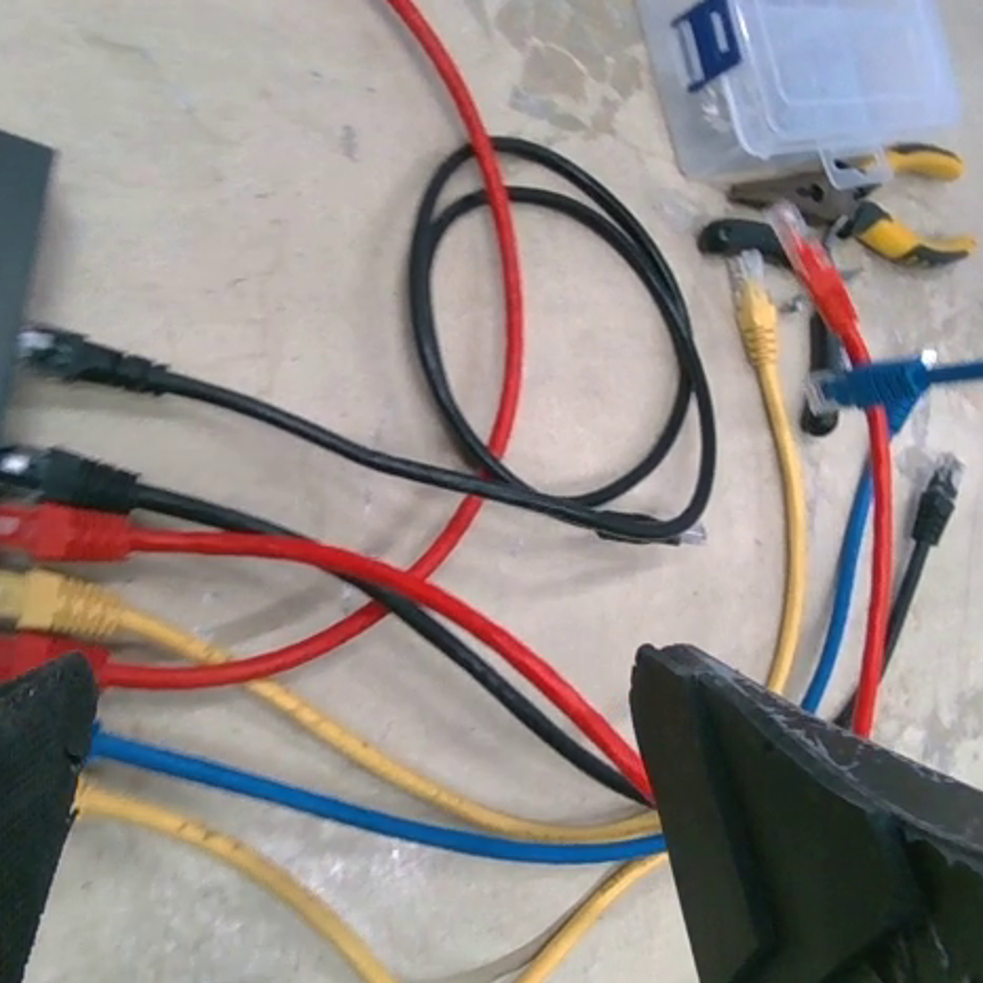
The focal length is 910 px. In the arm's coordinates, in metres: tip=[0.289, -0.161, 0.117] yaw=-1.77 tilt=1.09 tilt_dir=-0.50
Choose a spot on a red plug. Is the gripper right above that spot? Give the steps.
Red plug: pixel (49, 532)
Going straight down, the gripper lands at: (219, 663)
Offset right in the image ≈ -0.041 m
Offset up in the image ≈ 0.030 m
Image right, in the arm's axes = (cos(yaw), sin(yaw)) = (cos(-1.77), sin(-1.77)) = (-0.198, -0.980)
Image up, in the arm's axes = (-sin(yaw), cos(yaw)) = (0.980, -0.198)
Move = offset right · image right + offset up · image up = -0.041 · (-0.198, -0.980) + 0.030 · (0.980, -0.198) = (0.038, 0.034) m
Goal = tip + move = (0.289, -0.161) + (0.038, 0.034) = (0.327, -0.127) m
Distance to move = √(0.038² + 0.034²) = 0.051 m
Lined up (within 0.02 m)? 0.051 ≥ 0.02, so no
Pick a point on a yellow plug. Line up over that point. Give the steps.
Yellow plug: pixel (758, 317)
Going straight down, the gripper lands at: (219, 663)
Offset right in the image ≈ 0.212 m
Offset up in the image ≈ 0.135 m
Image right, in the arm's axes = (cos(yaw), sin(yaw)) = (cos(-1.77), sin(-1.77)) = (-0.198, -0.980)
Image up, in the arm's axes = (-sin(yaw), cos(yaw)) = (0.980, -0.198)
Move = offset right · image right + offset up · image up = 0.212 · (-0.198, -0.980) + 0.135 · (0.980, -0.198) = (0.090, -0.234) m
Goal = tip + move = (0.289, -0.161) + (0.090, -0.234) = (0.379, -0.395) m
Distance to move = √(0.090² + (-0.234)²) = 0.251 m
Already lined up (within 0.02 m)? 0.251 ≥ 0.02, so no
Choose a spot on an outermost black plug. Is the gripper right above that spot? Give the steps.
Outermost black plug: pixel (49, 475)
Going straight down, the gripper lands at: (219, 663)
Offset right in the image ≈ -0.042 m
Offset up in the image ≈ 0.042 m
Image right, in the arm's axes = (cos(yaw), sin(yaw)) = (cos(-1.77), sin(-1.77)) = (-0.198, -0.980)
Image up, in the arm's axes = (-sin(yaw), cos(yaw)) = (0.980, -0.198)
Move = offset right · image right + offset up · image up = -0.042 · (-0.198, -0.980) + 0.042 · (0.980, -0.198) = (0.049, 0.033) m
Goal = tip + move = (0.289, -0.161) + (0.049, 0.033) = (0.338, -0.128) m
Distance to move = √(0.049² + 0.033²) = 0.059 m
Lined up (within 0.02 m)? 0.059 ≥ 0.02, so no
